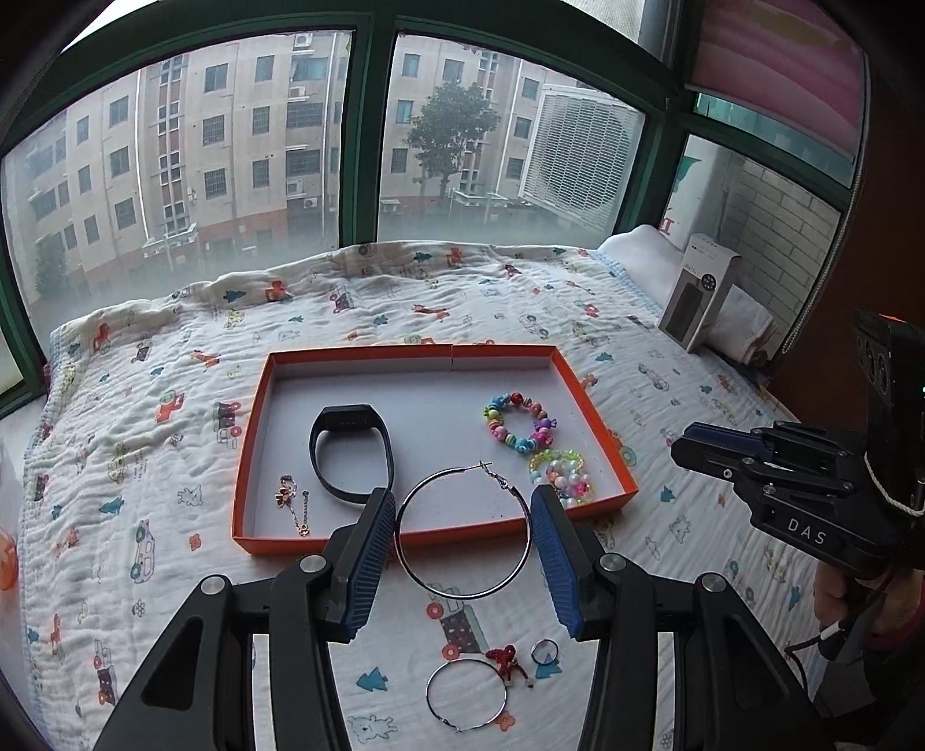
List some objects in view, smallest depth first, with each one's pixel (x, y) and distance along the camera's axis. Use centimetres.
red figurine charm: [506, 658], 17.2 cm
black fitness band: [345, 418], 28.3 cm
colorful beaded bracelet: [564, 471], 28.9 cm
colorful beaded bracelet: [541, 438], 31.0 cm
orange shallow box: [431, 400], 33.7 cm
air conditioner outdoor unit: [294, 187], 38.2 cm
white product box: [709, 269], 40.0 cm
white folded cloth: [742, 325], 46.9 cm
air conditioner outdoor unit: [583, 144], 53.2 cm

